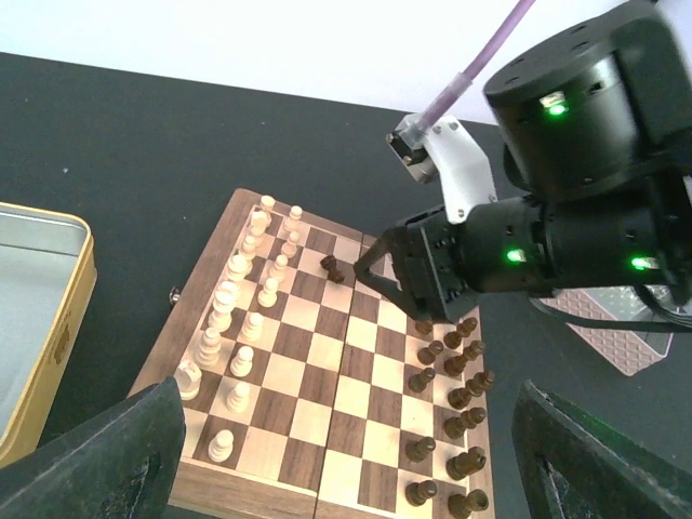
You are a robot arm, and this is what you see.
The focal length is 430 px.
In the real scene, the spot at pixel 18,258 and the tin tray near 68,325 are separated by 9 cm, point to point.
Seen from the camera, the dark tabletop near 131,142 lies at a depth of 47 cm.
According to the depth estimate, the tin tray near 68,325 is 30 cm from the camera.
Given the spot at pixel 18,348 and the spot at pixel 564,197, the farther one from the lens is the spot at pixel 18,348.
